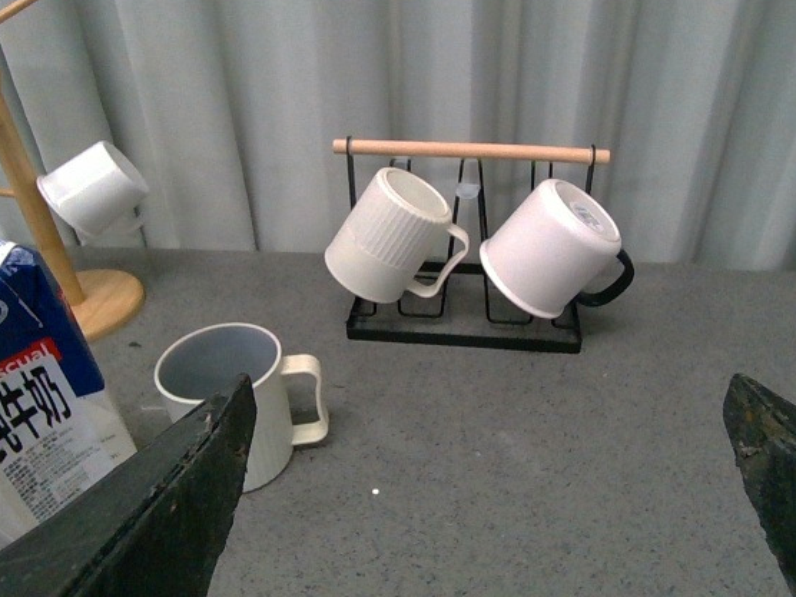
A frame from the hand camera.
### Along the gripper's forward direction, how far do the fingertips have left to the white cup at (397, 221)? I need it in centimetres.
about 34.9 cm

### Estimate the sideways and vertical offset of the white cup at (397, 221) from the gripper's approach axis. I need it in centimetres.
3.8 cm left, 13.9 cm down

